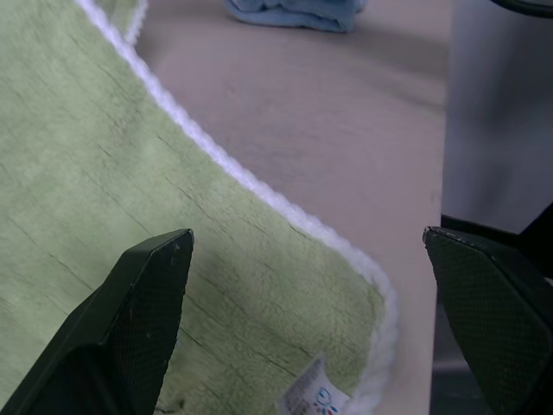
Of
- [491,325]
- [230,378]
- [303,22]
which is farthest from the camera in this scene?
[303,22]

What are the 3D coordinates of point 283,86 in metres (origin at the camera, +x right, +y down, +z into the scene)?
(0.006, -0.106, 0.289)

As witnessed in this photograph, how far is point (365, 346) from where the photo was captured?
140 millimetres

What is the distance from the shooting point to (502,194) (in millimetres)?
847

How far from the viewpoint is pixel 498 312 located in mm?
68

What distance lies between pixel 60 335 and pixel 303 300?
10.1 centimetres

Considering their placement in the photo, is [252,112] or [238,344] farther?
[252,112]

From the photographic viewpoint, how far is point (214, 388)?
12.1 centimetres

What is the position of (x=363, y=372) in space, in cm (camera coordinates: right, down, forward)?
(3.4, 6.4, 13.5)

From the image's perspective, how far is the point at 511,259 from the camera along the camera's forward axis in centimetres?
7.1

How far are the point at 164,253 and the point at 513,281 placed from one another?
2.94 inches

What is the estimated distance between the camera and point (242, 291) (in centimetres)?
14.0

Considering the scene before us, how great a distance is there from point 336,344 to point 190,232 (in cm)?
7.8

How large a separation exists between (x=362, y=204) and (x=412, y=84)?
15.7 centimetres

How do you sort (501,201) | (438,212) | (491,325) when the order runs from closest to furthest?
(491,325) → (438,212) → (501,201)

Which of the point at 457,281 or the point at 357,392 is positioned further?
the point at 357,392

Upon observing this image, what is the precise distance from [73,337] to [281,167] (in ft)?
0.563

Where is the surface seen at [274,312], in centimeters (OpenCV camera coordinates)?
(-0.1, 4.2, 14.0)

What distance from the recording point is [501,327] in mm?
67

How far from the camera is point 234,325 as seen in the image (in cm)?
13.4

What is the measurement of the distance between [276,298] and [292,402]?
1.53 inches

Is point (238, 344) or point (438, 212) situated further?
point (438, 212)

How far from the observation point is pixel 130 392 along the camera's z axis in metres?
0.062
